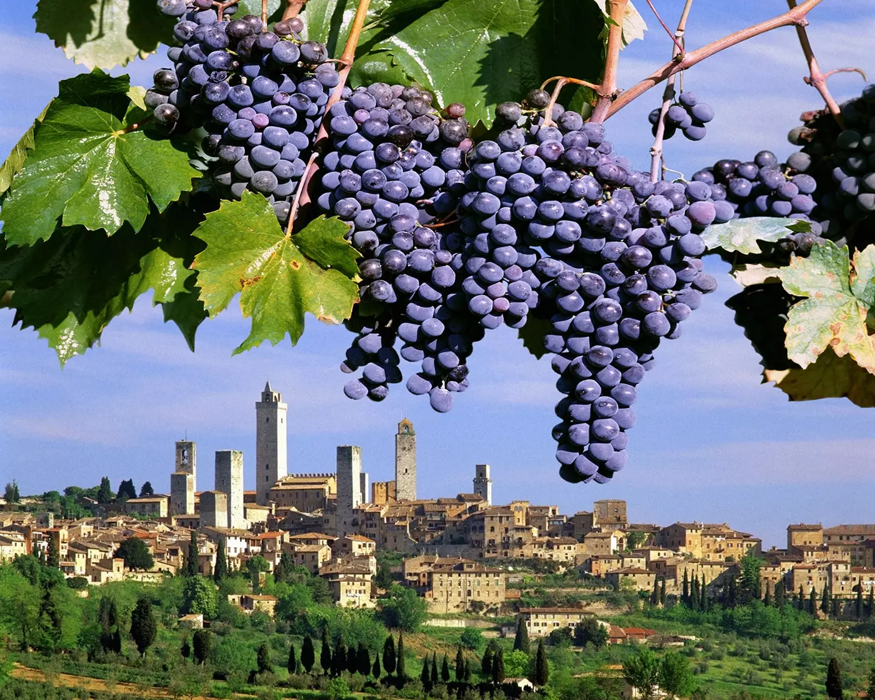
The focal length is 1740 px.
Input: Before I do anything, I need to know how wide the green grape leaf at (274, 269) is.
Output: 0.12 metres
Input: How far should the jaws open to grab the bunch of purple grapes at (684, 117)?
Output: 0.04 metres
